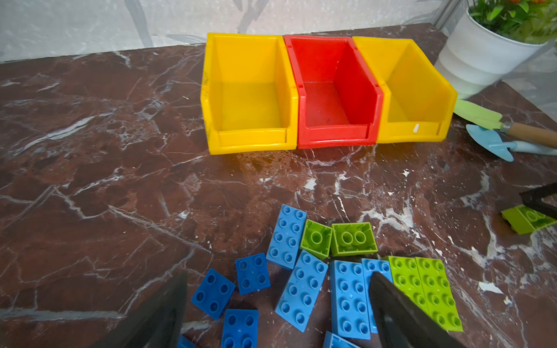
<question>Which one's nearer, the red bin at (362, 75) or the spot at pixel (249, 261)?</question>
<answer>spot at pixel (249, 261)</answer>
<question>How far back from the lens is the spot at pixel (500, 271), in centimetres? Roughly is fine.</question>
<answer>25</answer>
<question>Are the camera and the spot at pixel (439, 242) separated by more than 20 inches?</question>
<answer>no</answer>
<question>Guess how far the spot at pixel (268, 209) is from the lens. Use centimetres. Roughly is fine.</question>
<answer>26</answer>
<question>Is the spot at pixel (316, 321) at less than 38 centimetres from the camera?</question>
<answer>yes</answer>
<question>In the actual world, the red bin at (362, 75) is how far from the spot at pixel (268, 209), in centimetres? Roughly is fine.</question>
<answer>24</answer>
